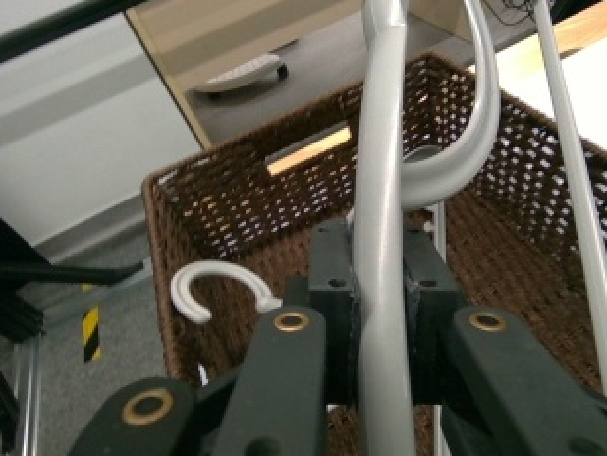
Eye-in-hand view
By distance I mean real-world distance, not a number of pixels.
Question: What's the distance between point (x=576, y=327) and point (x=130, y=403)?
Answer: Around 12.0 inches.

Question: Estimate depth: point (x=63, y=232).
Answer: Around 57.0 inches.

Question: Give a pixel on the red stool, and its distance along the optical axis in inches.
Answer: There isn't a red stool in this view.

